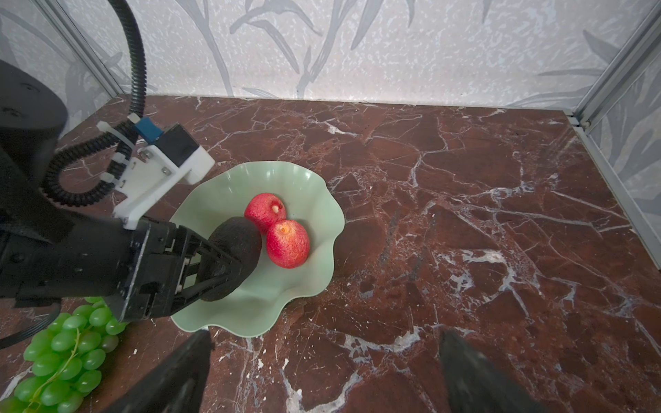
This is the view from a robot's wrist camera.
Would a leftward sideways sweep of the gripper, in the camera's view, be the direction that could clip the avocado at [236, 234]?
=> yes
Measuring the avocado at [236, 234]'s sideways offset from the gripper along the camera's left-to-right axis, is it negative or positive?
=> negative
